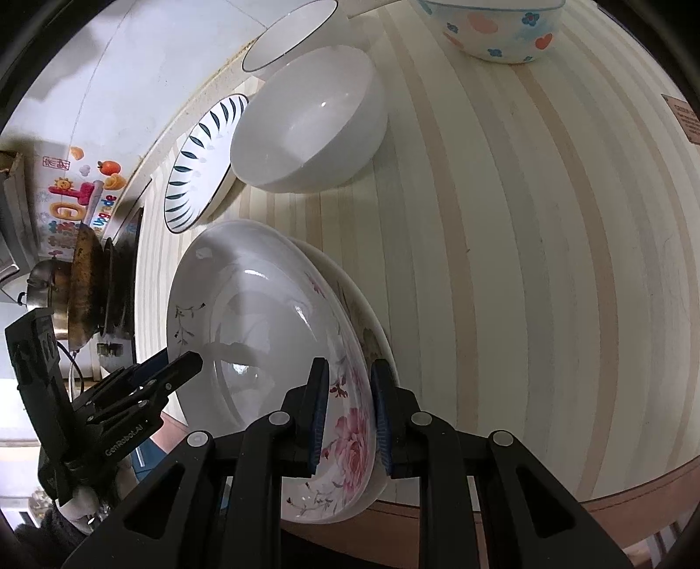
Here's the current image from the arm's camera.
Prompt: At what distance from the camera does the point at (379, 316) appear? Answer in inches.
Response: 6.3 inches

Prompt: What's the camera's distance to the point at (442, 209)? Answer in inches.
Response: 5.7 inches

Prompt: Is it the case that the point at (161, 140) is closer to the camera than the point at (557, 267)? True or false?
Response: false

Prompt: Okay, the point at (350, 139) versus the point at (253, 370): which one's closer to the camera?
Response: the point at (350, 139)

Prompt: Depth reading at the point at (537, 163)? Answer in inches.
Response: 4.6 inches

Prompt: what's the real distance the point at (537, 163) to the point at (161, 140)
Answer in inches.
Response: 21.6 inches

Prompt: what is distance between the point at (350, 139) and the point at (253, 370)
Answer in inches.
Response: 6.7 inches

